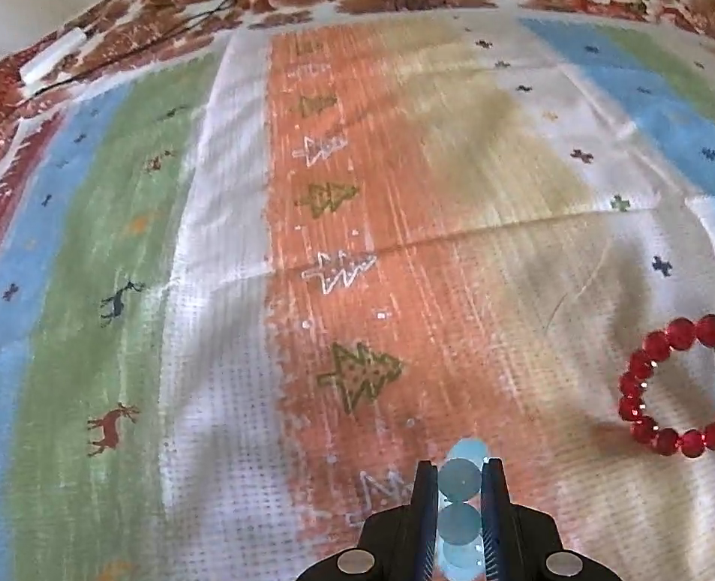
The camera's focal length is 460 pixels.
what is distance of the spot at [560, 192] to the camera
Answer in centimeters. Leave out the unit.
28.6
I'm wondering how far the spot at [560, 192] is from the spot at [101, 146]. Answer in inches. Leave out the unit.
17.1
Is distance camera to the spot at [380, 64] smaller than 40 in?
yep
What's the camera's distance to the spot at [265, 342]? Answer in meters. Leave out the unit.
0.238
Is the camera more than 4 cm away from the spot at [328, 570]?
yep
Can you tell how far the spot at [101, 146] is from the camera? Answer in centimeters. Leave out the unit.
41.4
